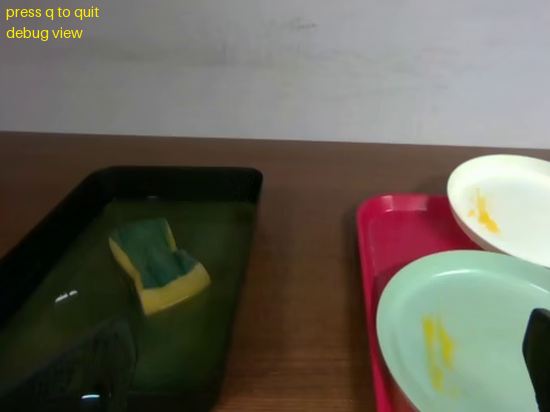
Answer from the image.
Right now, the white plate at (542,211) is 42.1 cm from the gripper tips.
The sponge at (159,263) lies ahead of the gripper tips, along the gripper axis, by 19.9 cm.
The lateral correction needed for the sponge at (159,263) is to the left.
